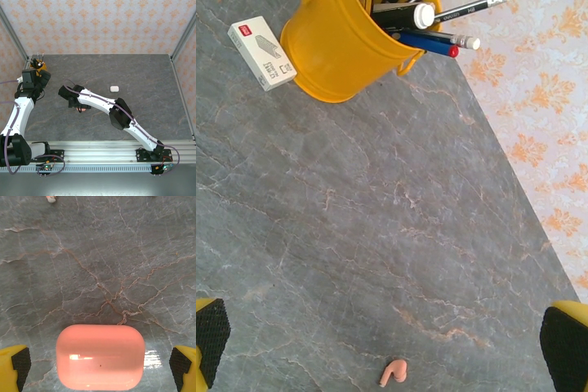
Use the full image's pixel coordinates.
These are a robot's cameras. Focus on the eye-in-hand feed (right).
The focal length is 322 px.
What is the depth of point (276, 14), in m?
0.298
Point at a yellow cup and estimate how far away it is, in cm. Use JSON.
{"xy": [344, 45], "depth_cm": 24.3}
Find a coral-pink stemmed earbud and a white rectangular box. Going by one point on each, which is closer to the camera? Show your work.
Coral-pink stemmed earbud: at (398, 365), depth: about 32.2 cm
White rectangular box: at (262, 52), depth: about 27.2 cm
Compare the depths: 27.2 < 32.2
Answer: white rectangular box
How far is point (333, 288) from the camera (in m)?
0.299
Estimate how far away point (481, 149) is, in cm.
47.4
